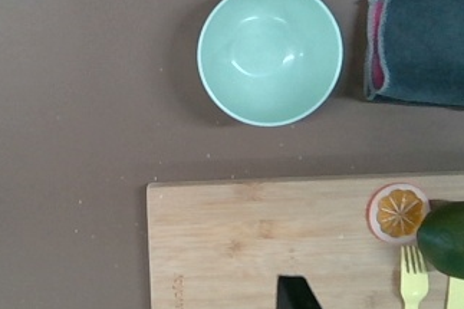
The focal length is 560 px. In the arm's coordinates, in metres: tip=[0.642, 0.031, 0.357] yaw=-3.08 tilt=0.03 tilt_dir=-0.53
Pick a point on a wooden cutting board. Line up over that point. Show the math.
Wooden cutting board: at (223, 237)
Spot straight below the gripper: (148, 111)
Error right in the picture ≈ 0.069 m
Error up in the picture ≈ -0.119 m
Picture right, in the arm's axes = (cos(yaw), sin(yaw)) = (cos(-3.08), sin(-3.08)) = (-0.998, -0.062)
Picture up, in the arm's axes = (-sin(yaw), cos(yaw)) = (0.062, -0.998)
Move = error right × picture right + error up × picture up = 0.069 × (-0.998, -0.062) + (-0.119) × (0.062, -0.998) = (-0.076, 0.114) m
Goal = tip + move = (0.642, 0.031) + (-0.076, 0.114) = (0.566, 0.145) m
Distance to move = √((-0.076)² + 0.114²) = 0.137 m
Lined up before moving (within 0.02 m)? 0.137 ≥ 0.02, so no
